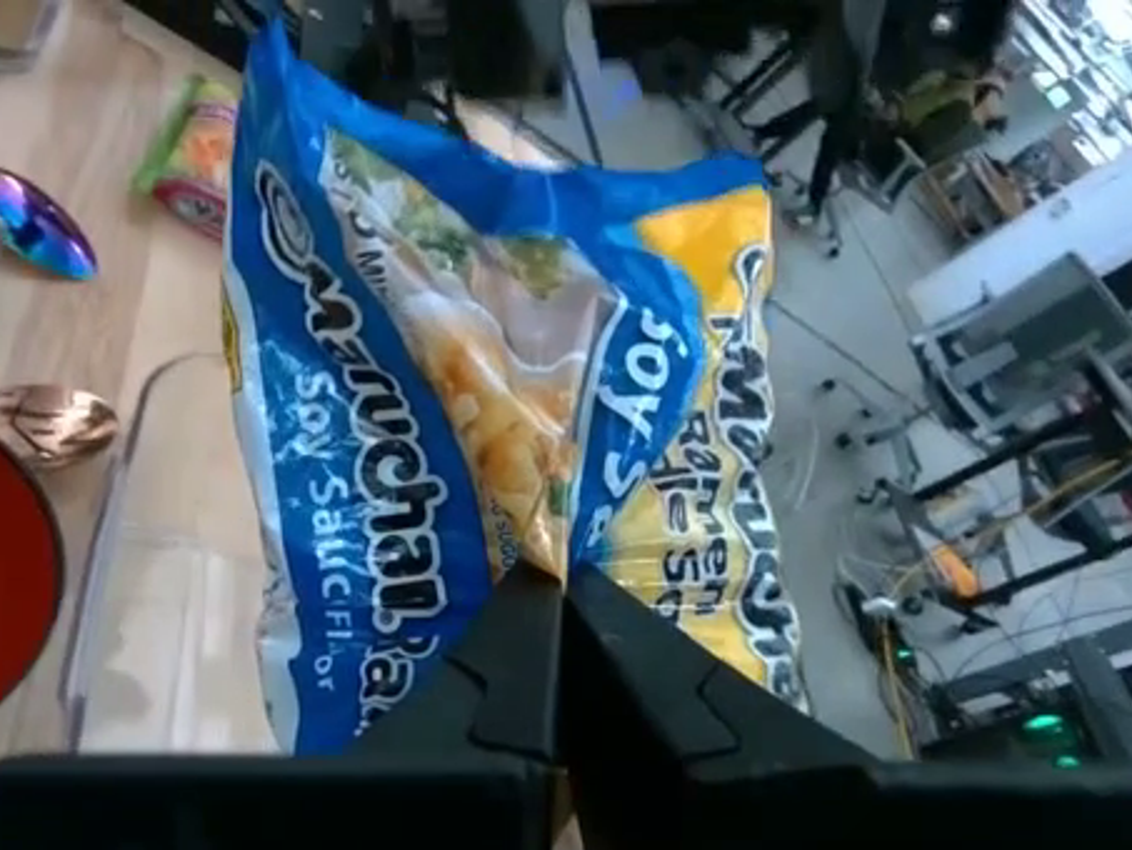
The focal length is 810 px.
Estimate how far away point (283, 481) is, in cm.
11.3
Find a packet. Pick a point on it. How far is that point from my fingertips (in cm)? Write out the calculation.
Where the fingertips would meet: at (561, 592), depth ≈ 10.9 cm
Packet: at (496, 328), depth ≈ 11.1 cm
Ahead = object depth − fingertip depth = 11.1 − 10.9 = 0.2 cm
Right of the fingertips ≈ -0.9 cm
Down from the fingertips ≈ -3.6 cm
Distance = √(ahead² + right² + down²) = √(0.2² + (-0.9)² + (-3.6)²) = 3.7 cm
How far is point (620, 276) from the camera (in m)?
0.118
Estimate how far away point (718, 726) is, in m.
0.062
